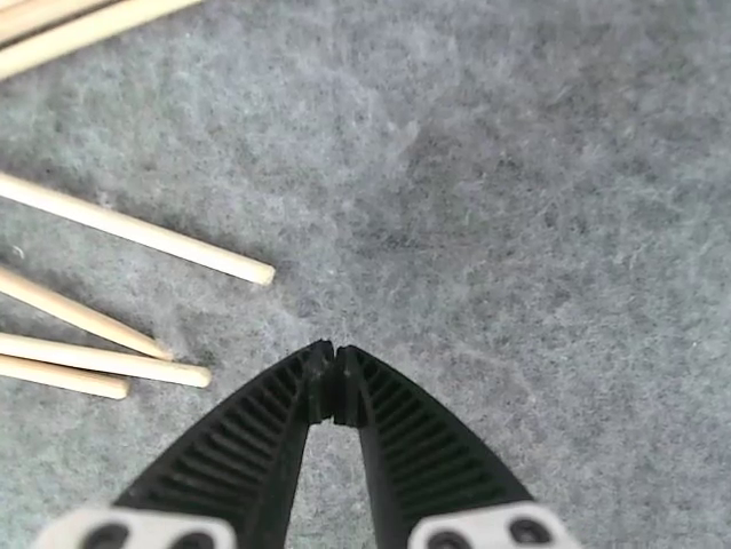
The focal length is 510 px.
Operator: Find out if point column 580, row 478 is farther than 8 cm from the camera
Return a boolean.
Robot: true
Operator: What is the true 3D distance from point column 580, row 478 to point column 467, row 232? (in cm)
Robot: 8.4
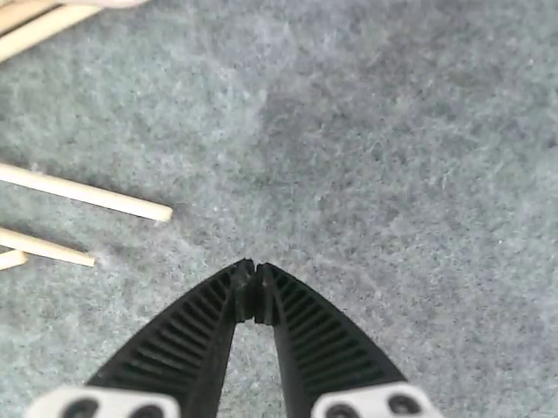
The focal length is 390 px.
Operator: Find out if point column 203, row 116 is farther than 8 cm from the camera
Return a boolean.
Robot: true
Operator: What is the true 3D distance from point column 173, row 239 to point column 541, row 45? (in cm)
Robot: 14.0
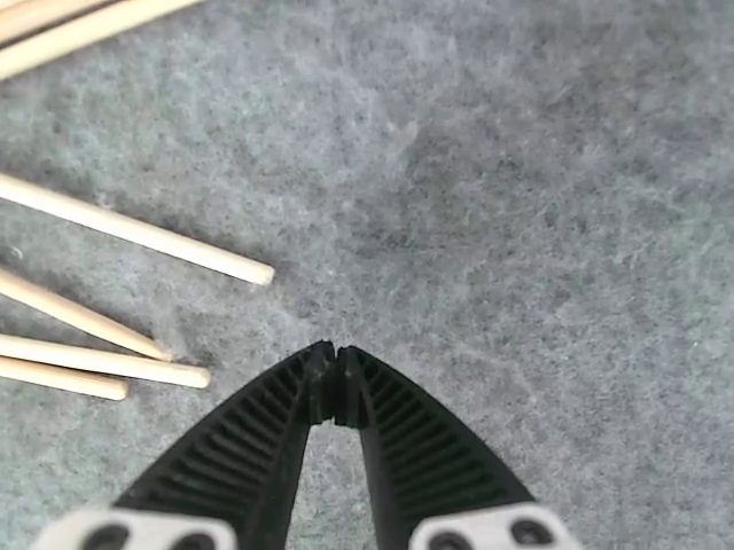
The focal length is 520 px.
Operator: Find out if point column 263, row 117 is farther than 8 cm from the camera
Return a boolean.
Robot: true
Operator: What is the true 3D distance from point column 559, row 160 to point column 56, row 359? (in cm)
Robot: 14.4
